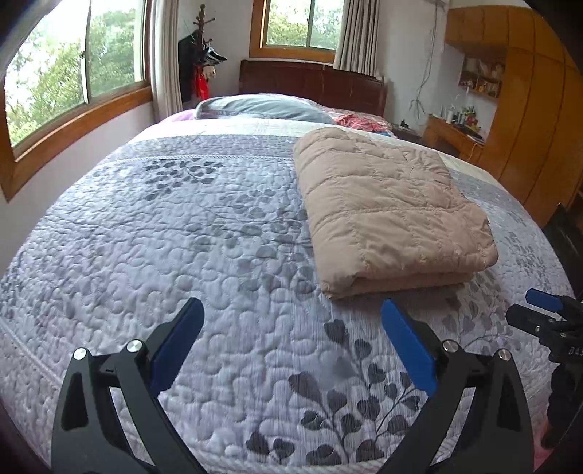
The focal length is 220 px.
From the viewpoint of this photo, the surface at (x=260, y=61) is 212 centimetres away.
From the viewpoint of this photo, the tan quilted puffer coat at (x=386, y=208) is 24 centimetres away.
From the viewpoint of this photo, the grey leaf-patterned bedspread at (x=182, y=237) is 29 centimetres away.
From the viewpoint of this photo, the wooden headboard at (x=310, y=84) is 231 centimetres away.
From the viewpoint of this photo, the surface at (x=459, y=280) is 25 centimetres away.
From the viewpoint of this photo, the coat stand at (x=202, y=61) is 161 centimetres away.
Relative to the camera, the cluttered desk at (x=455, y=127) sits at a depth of 202 centimetres.
